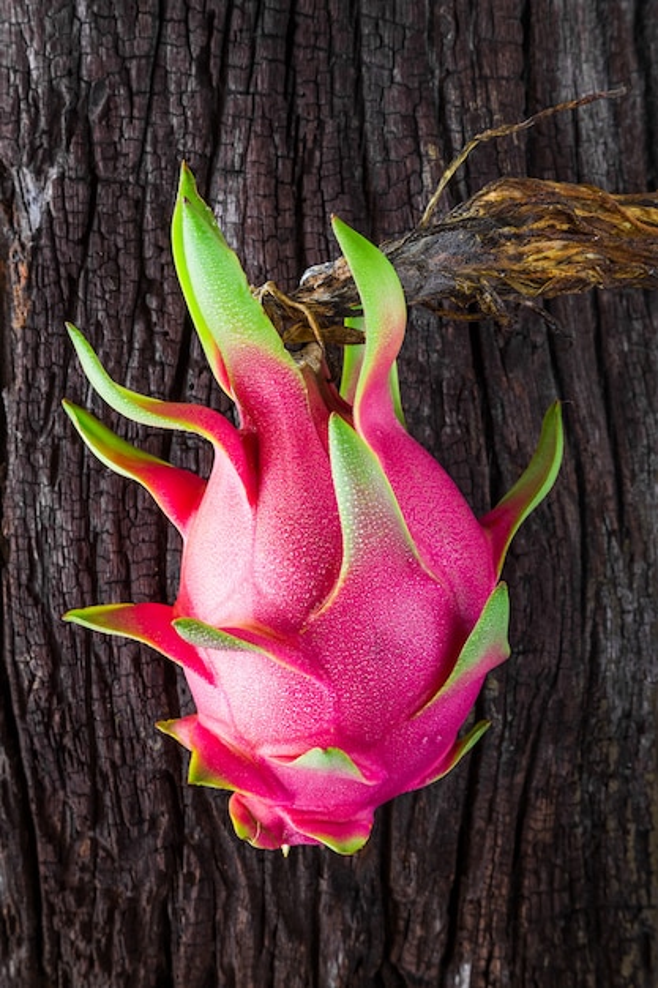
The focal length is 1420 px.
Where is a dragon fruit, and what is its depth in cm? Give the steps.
Position in the image: (311, 559)
Endpoints: (183, 166), (363, 843)
Span in pixels = √((363 - 183)² + (843 - 166)²) = 701 px
Actual span ≈ 16.5 cm
Distance from the camera = focal length × actual span / span in pixels = 1420 × 16.5 / 701 = 33.4 cm
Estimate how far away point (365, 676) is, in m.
0.328
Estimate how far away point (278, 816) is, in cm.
34.3
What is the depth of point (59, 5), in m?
0.442
